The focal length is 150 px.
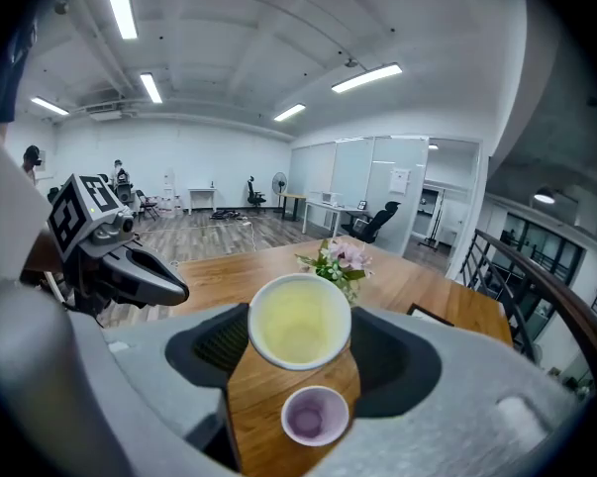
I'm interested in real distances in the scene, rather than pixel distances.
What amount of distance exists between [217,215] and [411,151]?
4887 millimetres

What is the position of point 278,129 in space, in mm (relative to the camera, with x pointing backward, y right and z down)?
(-4553, -703, -3900)

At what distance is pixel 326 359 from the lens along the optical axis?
0.07 m

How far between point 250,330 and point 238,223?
3.91 metres

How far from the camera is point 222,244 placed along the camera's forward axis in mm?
2375

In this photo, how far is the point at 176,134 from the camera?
10.029 ft

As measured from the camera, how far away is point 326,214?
413.9 cm

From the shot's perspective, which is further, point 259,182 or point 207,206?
point 259,182

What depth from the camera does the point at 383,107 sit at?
2326 mm

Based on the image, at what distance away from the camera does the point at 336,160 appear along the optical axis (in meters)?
3.67

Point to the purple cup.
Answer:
(316, 417)

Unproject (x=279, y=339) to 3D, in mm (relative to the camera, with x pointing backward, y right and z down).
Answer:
(-99, -14, 76)

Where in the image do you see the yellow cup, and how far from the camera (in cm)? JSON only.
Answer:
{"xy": [299, 320], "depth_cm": 10.8}

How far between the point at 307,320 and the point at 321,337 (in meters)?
0.02

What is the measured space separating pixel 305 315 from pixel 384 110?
13.310 ft

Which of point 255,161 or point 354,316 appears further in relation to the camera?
point 255,161

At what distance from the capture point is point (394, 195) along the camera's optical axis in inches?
104.17

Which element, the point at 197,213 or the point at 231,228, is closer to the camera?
the point at 231,228

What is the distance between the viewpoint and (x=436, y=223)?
3513 millimetres
